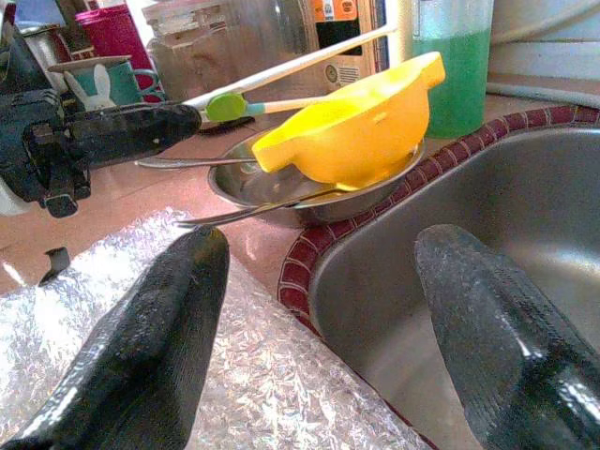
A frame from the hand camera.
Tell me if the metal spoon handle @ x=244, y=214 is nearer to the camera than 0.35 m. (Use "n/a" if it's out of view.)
yes
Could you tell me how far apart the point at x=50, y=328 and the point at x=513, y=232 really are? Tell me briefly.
I'd say 0.40 m.
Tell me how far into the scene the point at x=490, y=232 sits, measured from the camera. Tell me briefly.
Approximately 0.38 m.
